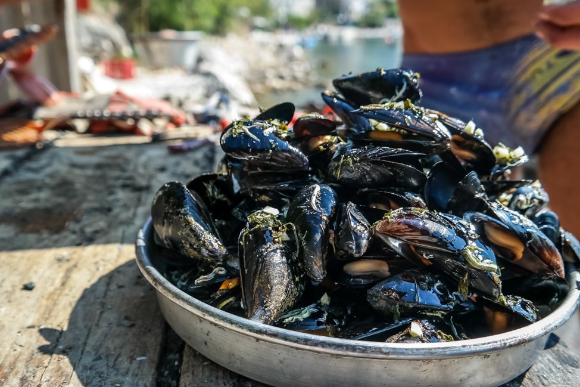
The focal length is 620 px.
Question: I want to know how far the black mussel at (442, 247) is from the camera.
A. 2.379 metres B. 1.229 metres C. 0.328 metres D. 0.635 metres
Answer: C.

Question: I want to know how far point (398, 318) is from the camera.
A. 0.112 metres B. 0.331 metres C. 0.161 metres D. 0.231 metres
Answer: B.

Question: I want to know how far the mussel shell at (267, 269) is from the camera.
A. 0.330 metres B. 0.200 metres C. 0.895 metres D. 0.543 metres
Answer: A.

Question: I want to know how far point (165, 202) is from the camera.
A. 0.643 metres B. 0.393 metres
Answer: B.

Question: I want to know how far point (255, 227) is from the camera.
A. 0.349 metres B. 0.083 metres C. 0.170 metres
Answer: A.

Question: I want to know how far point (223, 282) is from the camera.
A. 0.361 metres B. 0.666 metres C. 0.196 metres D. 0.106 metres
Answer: A.

